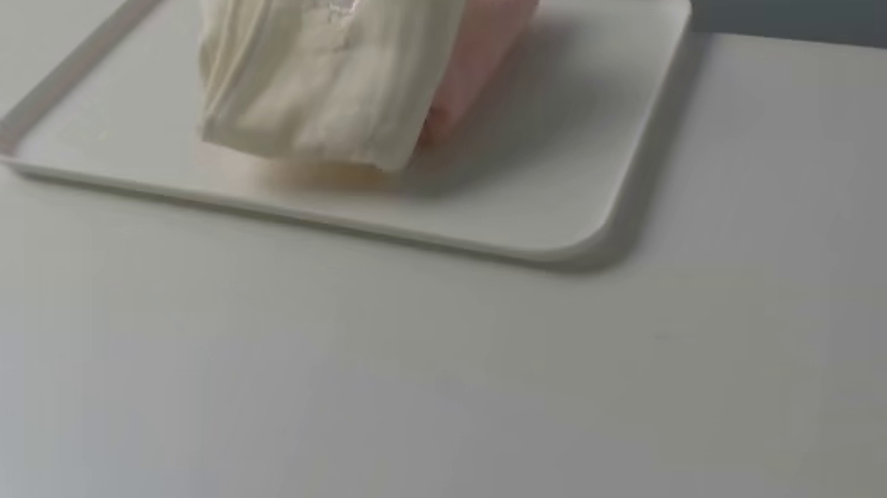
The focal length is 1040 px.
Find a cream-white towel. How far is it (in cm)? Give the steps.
Pixel: (319, 67)
Endpoints: (205, 23), (451, 50)
Size in pixels = sqrt((451 - 205)^2 + (50 - 23)^2) = 247 px
True size: about 13.1 cm
Distance = focal length * true size / size in pixels = 1040 * 13.1 / 247 = 55.2 cm
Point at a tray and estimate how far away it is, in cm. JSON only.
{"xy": [529, 183], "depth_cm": 54.1}
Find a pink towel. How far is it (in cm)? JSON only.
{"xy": [502, 0], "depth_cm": 59.2}
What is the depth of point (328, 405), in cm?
45.7
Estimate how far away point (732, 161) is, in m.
0.544
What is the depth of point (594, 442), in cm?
43.8
